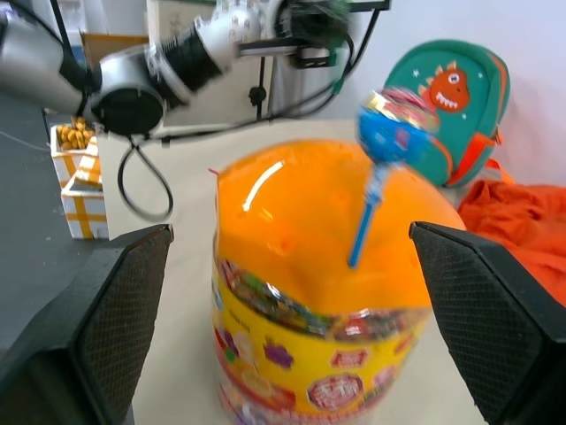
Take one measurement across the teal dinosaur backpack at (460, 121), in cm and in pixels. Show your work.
Actual size ≈ 27.5 cm
Endpoints: (435, 40), (476, 173)
Size in the image = √((476 − 435)² + (173 − 40)²) = 139 px
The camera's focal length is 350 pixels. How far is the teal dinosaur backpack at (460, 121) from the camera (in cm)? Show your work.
Distance from the camera = focal length × actual size / size in the image = 350 × 27.5 / 139 = 69.2 cm
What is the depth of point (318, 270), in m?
0.158
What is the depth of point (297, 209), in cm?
17.6
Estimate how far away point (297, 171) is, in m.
0.192
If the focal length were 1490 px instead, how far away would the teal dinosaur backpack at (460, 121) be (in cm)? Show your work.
Distance from the camera = focal length × actual size / size in the image = 1490 × 27.5 / 139 = 294.8 cm
